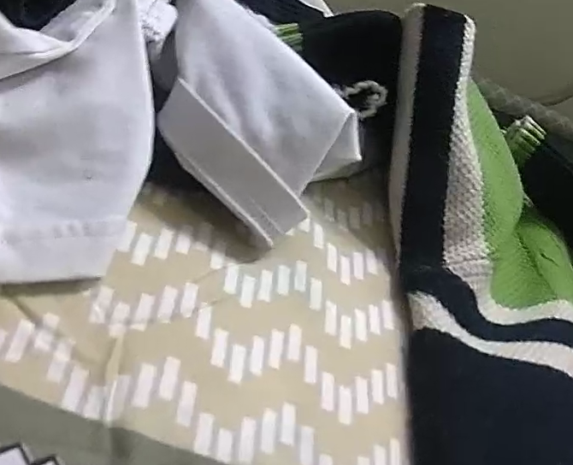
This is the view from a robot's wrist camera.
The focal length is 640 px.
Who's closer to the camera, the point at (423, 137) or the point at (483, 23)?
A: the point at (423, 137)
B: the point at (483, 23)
A
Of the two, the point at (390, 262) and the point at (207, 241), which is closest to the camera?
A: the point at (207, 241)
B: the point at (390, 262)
A
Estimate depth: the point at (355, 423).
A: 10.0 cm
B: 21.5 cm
B
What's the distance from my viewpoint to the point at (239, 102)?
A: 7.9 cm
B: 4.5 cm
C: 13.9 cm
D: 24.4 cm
D
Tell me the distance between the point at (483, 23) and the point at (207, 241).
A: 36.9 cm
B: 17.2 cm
A
